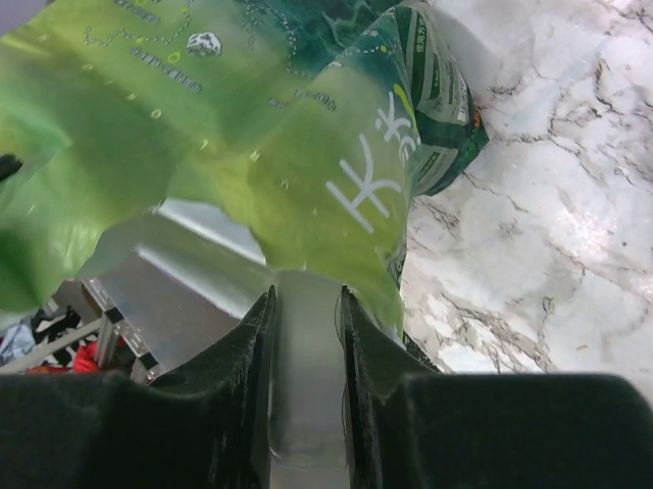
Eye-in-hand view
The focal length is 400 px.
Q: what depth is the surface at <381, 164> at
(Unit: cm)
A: The depth of the surface at <381, 164> is 15.9 cm.
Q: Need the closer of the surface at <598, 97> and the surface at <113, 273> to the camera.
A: Looking at the surface at <598, 97> and the surface at <113, 273>, the camera sits closer to the surface at <598, 97>.
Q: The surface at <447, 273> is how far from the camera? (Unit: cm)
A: The surface at <447, 273> appears at a camera distance of 32.7 cm.
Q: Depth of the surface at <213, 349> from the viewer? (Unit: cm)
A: The range from the camera to the surface at <213, 349> is 9.1 cm.
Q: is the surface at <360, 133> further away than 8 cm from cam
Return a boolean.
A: true
